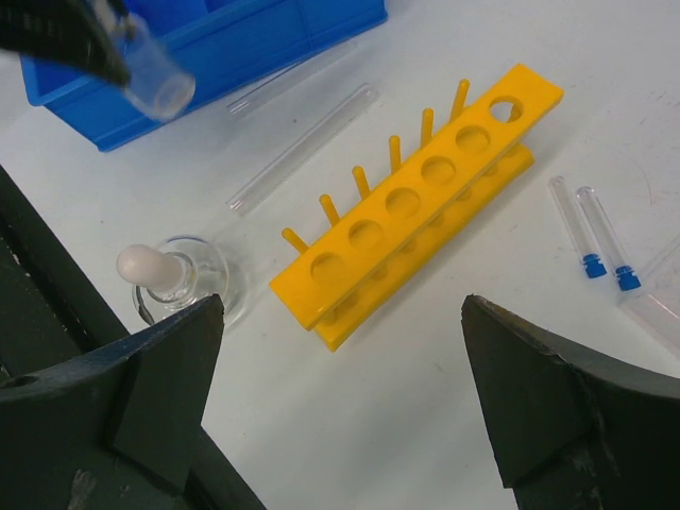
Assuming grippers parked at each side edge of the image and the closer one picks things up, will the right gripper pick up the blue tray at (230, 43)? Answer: no
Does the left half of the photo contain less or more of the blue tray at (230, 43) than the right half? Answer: more
